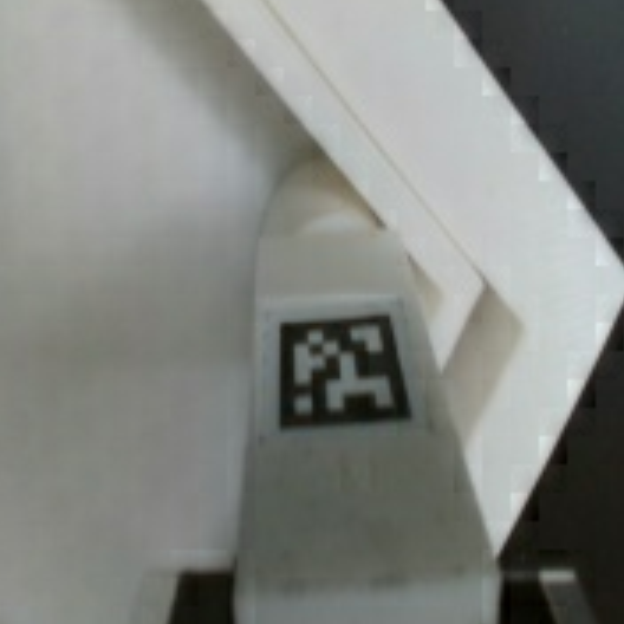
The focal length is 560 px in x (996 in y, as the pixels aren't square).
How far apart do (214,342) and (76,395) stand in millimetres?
38

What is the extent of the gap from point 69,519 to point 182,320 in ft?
0.159

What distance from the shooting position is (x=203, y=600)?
7.7 centimetres

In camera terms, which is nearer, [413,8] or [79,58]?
[413,8]

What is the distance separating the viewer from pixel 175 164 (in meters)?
0.141

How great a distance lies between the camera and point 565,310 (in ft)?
0.433

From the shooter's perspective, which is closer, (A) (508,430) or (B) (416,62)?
(B) (416,62)

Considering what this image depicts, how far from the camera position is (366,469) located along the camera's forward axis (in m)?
0.075

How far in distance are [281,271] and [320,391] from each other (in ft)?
0.072

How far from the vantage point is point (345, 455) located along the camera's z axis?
77 mm

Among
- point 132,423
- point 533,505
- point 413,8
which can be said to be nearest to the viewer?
point 413,8

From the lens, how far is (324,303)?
9.7cm

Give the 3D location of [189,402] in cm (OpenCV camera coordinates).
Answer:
(-3.4, 1.4, 15.7)

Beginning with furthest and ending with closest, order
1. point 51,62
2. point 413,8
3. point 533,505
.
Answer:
1. point 533,505
2. point 51,62
3. point 413,8

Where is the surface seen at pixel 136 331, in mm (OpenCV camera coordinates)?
(-47, 3, 150)

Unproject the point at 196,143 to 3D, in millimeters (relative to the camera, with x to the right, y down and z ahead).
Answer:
(-29, -24, 141)

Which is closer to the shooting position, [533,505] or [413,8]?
[413,8]

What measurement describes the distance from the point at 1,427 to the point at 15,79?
2.13 inches

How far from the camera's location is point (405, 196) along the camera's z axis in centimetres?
12.3

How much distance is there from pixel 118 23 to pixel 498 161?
0.291ft

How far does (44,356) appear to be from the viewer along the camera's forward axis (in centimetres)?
14.9

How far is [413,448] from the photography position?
3.03 inches

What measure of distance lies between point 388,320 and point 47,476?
110mm
